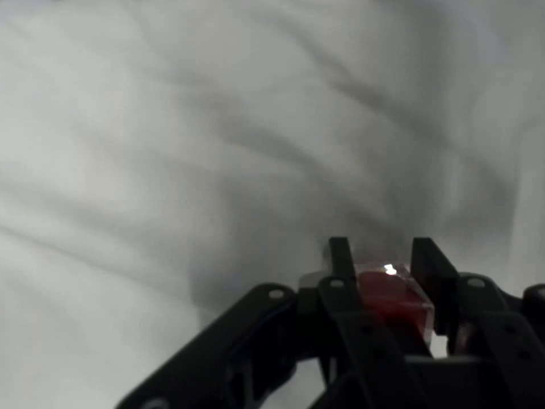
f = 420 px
Q: From the viewpoint of this shot, is the spot at pixel 176,326 under 10 centimetres away?
A) Yes
B) No
A: B
Q: Of the two, the spot at pixel 401,78 and the spot at pixel 102,336, which one is farther back?
A) the spot at pixel 401,78
B) the spot at pixel 102,336
A: B
Q: How far back from the lens is the spot at pixel 343,100?
A) 9.7 centimetres
B) 5.7 centimetres
C) 16.6 centimetres
A: C
